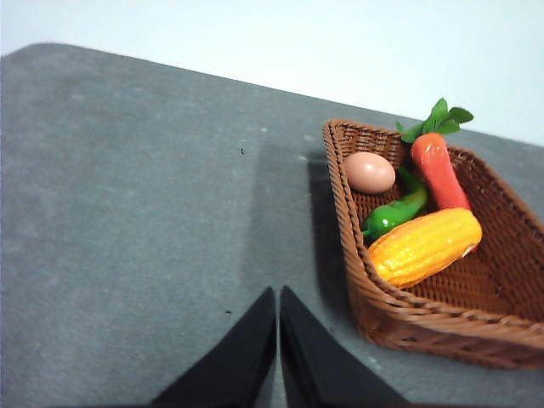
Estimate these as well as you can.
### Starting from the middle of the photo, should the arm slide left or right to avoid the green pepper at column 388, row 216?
Left

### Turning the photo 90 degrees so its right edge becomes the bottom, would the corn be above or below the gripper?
Below

